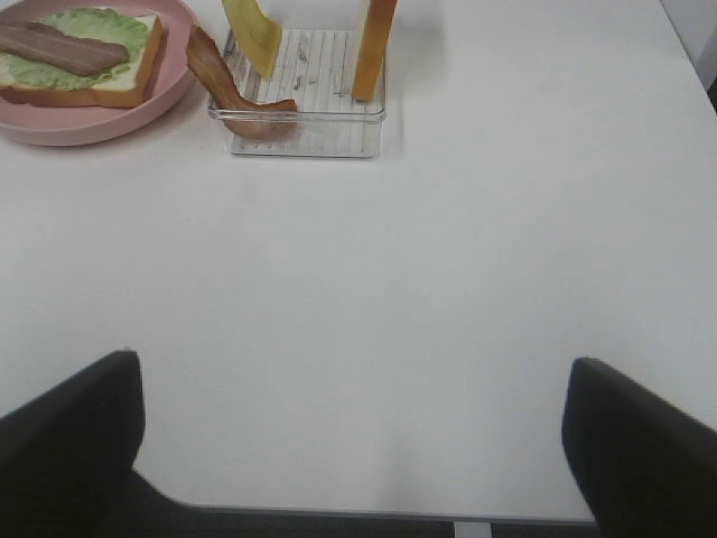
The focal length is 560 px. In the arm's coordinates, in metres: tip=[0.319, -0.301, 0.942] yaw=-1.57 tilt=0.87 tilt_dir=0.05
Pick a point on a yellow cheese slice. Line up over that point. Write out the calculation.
Yellow cheese slice: at (376, 28)
Going straight down, the gripper lands at: (371, 495)
Error right in the image ~ 0.011 m
Error up in the image ~ 0.318 m
Image right, in the arm's axes = (cos(yaw), sin(yaw)) = (cos(-1.57), sin(-1.57)) = (0.001, -1.000)
Image up, in the arm's axes = (-sin(yaw), cos(yaw)) = (1.000, 0.001)
Move = error right * image right + error up * image up = 0.011 * (0.001, -1.000) + 0.318 * (1.000, 0.001) = (0.318, -0.011) m
Goal = tip + move = (0.319, -0.301) + (0.318, -0.011) = (0.637, -0.312) m
Length of the move = sqrt(0.318**2 + (-0.011)**2) = 0.318 m
Lined up to begin with (within 0.02 m)? 0.318 >= 0.02, so no
